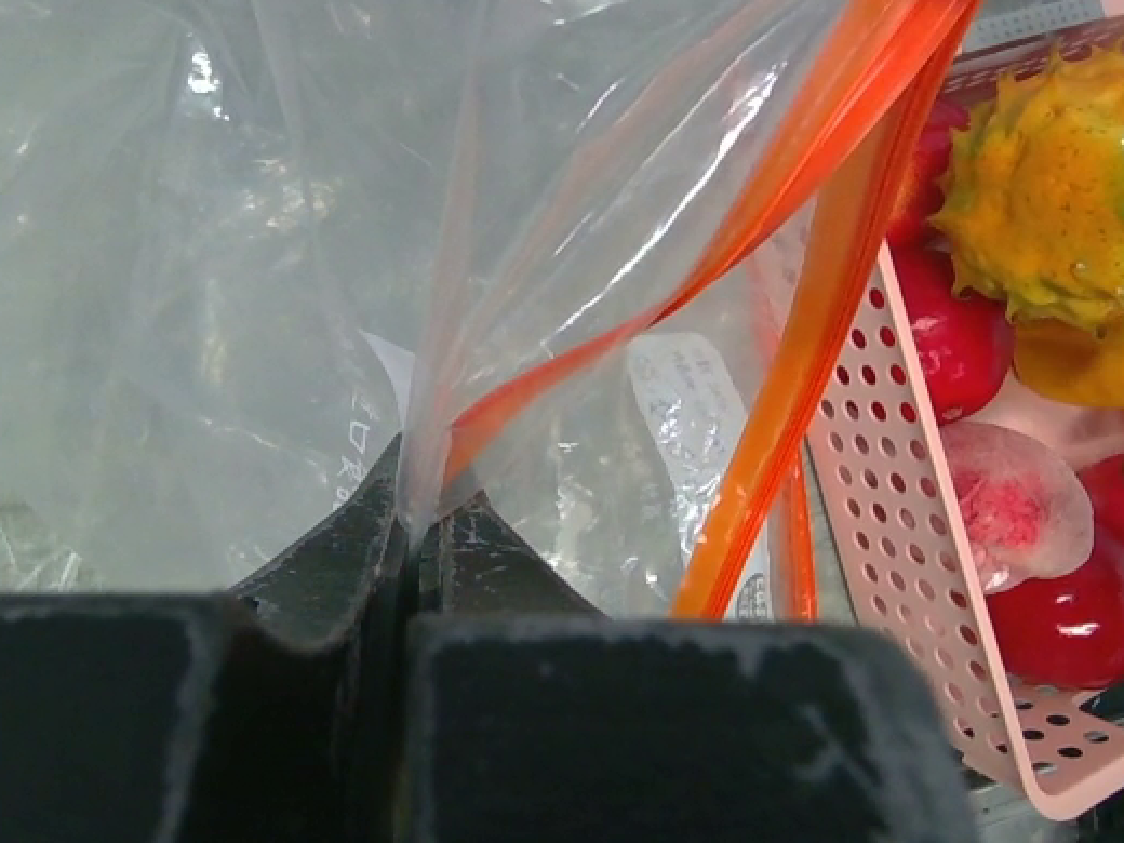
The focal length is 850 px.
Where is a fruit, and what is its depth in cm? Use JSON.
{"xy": [960, 333], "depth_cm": 32.5}
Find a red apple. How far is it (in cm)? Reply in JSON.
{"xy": [913, 215], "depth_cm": 32.7}
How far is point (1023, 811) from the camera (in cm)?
41.3
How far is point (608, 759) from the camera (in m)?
0.031
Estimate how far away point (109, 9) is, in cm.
30.9
